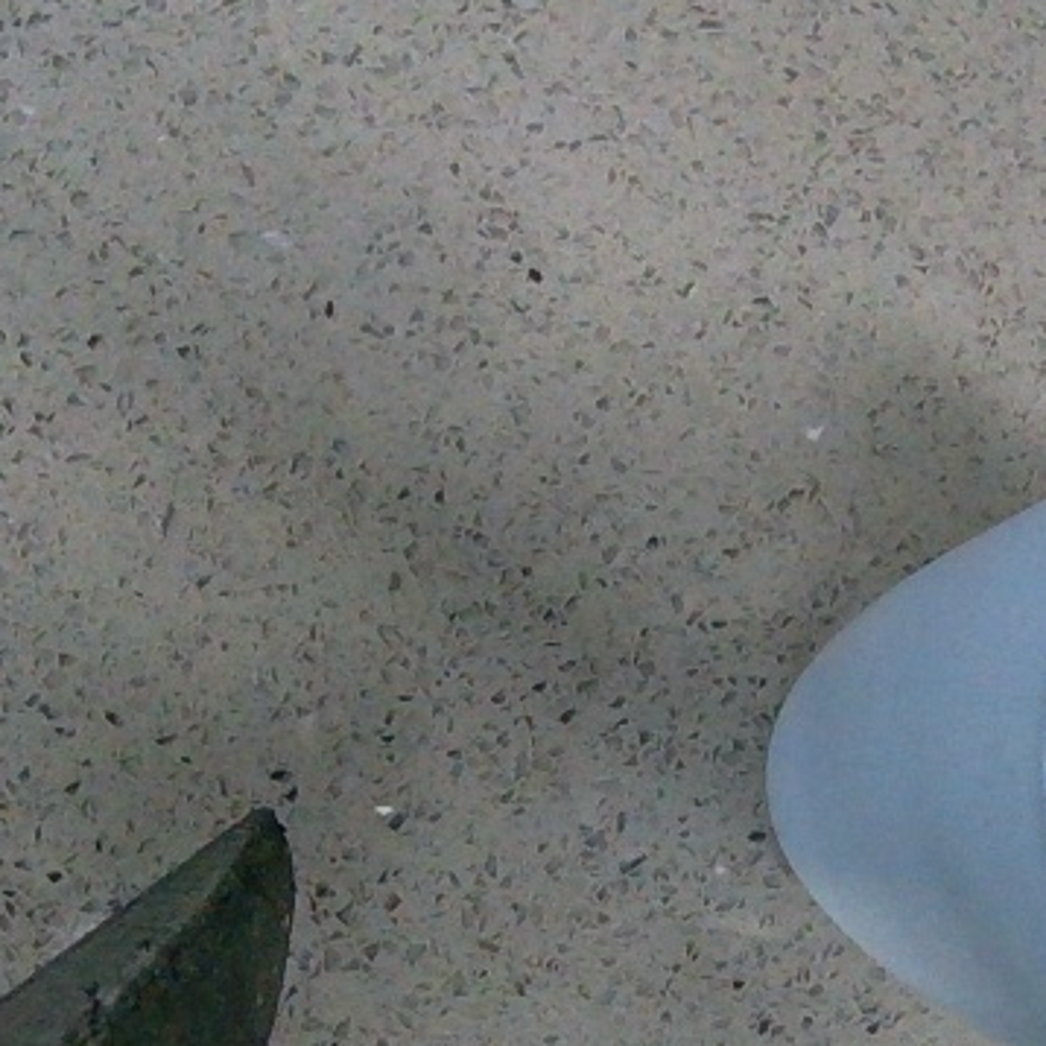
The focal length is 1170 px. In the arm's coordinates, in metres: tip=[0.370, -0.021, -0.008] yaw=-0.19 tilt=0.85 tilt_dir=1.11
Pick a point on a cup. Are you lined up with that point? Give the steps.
Cup: pixel (956, 778)
Spot straight below the gripper: (540, 934)
Gap right in the picture ~ 0.021 m
Gap up in the picture ~ 0.011 m
Picture right, in the arm's axes = (cos(yaw), sin(yaw)) = (cos(-0.19), sin(-0.19)) = (0.982, -0.189)
Picture up, in the arm's axes = (-sin(yaw), cos(yaw)) = (0.189, 0.982)
Move = gap right * picture right + gap up * picture up = 0.021 * (0.982, -0.189) + 0.011 * (0.189, 0.982) = (0.023, 0.007) m
Target = tip + move = (0.370, -0.021) + (0.023, 0.007) = (0.393, -0.014) m
Distance to move = sqrt(0.023**2 + 0.007**2) = 0.024 m
Lined up (within 0.02 m)? 0.024 >= 0.02, so no
